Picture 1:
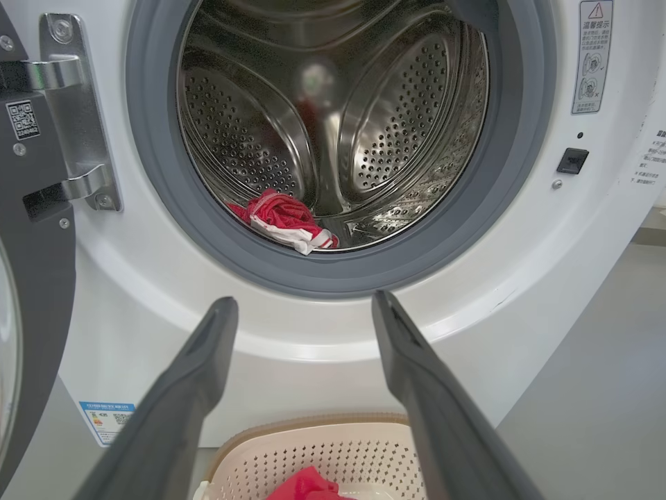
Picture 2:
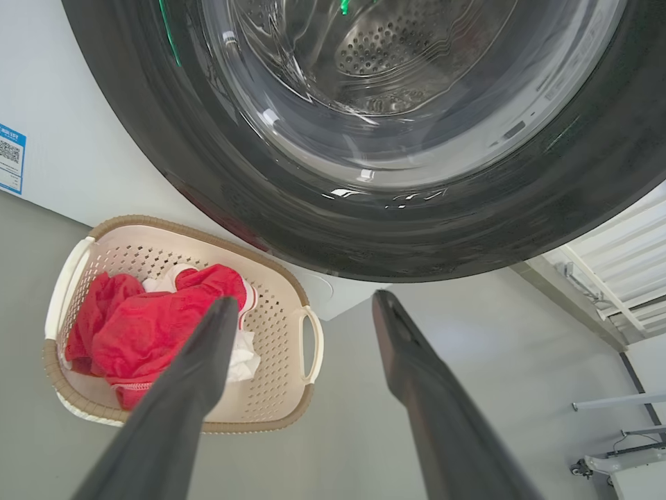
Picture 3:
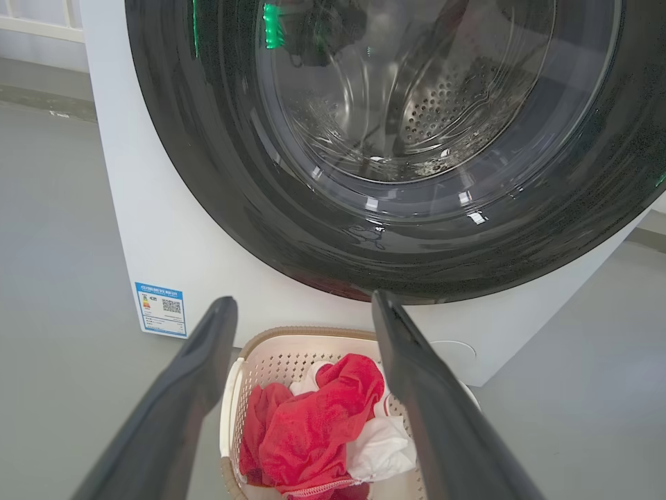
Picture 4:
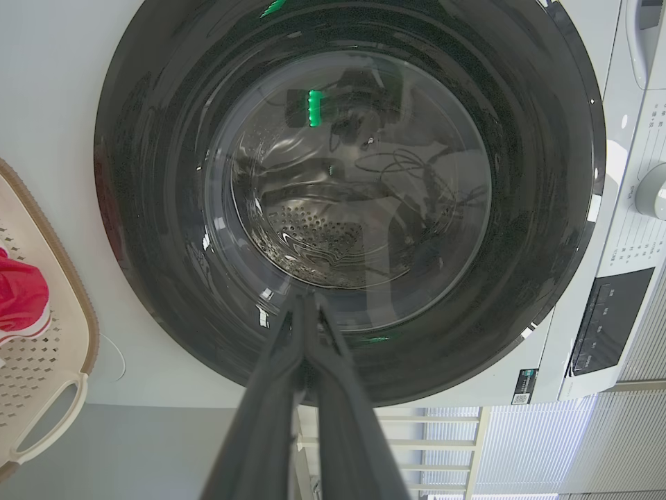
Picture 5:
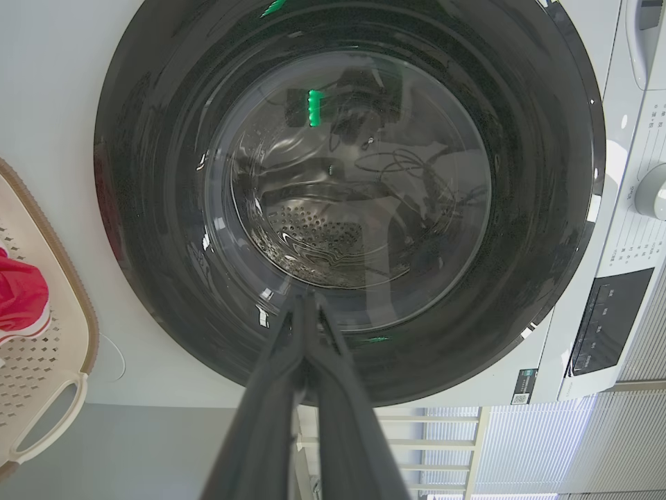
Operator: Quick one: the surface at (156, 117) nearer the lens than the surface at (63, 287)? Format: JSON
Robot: {"answer": true}
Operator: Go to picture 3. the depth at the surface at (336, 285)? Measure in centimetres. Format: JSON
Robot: {"answer_cm": 38}
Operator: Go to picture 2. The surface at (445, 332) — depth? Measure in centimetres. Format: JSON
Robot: {"answer_cm": 91}
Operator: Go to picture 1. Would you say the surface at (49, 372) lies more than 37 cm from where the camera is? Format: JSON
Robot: {"answer": false}
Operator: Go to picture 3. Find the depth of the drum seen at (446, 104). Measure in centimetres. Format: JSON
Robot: {"answer_cm": 32}
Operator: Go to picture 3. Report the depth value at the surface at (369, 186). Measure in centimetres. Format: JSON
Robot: {"answer_cm": 36}
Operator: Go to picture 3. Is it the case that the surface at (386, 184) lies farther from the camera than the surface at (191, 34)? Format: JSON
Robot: {"answer": true}
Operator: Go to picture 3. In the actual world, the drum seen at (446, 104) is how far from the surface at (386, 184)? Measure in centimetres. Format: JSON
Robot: {"answer_cm": 9}
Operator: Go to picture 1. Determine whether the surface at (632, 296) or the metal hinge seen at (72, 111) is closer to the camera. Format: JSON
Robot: {"answer": "metal hinge seen at (72, 111)"}
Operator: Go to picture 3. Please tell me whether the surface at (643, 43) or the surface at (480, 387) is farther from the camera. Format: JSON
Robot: {"answer": "surface at (480, 387)"}
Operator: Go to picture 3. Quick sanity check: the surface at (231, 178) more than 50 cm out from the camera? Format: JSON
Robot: {"answer": false}
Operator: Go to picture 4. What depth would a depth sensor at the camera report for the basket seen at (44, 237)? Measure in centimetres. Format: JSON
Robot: {"answer_cm": 33}
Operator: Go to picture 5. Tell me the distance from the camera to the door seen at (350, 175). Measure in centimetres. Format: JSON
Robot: {"answer_cm": 34}
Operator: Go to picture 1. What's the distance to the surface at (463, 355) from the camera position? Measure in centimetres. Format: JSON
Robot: {"answer_cm": 40}
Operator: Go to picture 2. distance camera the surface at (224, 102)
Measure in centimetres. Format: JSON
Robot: {"answer_cm": 28}
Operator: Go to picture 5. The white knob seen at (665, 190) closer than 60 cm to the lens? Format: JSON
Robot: {"answer": true}
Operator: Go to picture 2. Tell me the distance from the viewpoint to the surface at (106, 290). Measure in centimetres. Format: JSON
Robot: {"answer_cm": 36}
